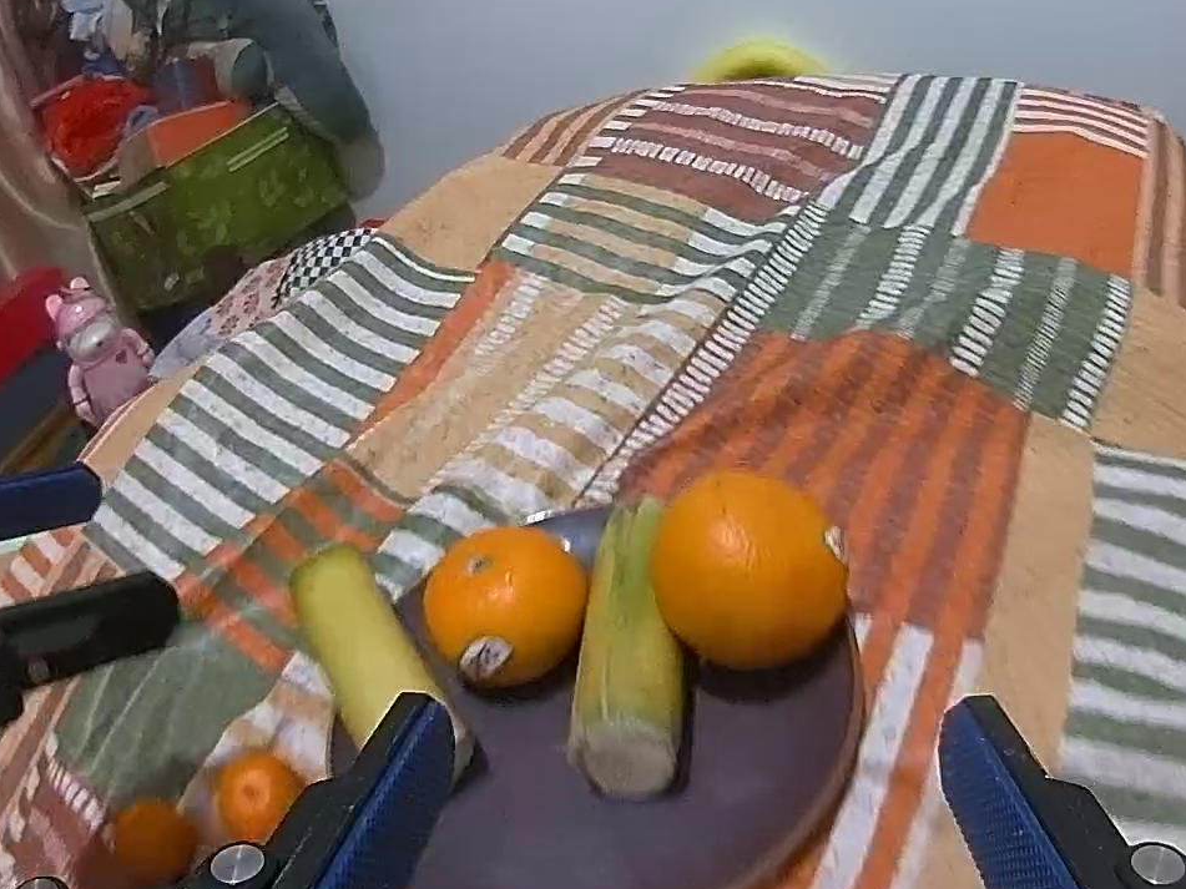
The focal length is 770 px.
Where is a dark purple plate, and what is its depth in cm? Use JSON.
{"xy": [530, 862], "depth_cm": 22.6}
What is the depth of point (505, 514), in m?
0.345
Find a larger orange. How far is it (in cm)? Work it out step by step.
Position in the image: (746, 557)
Edges: (651, 569), (846, 569)
Size in pixels = 846 - 651 = 195 px
Physical size: about 6.3 cm
Depth = focal length * physical size / size in pixels = 770 * 6.3 / 195 = 24.9 cm
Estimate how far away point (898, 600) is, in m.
0.283
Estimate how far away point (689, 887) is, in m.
0.205
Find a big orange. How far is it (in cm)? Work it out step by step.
Position in the image: (503, 596)
Edges: (449, 661), (564, 546)
Size in pixels = sqrt((564 - 449)^2 + (661 - 546)^2) = 163 px
Physical size: about 5.9 cm
Depth = focal length * physical size / size in pixels = 770 * 5.9 / 163 = 27.9 cm
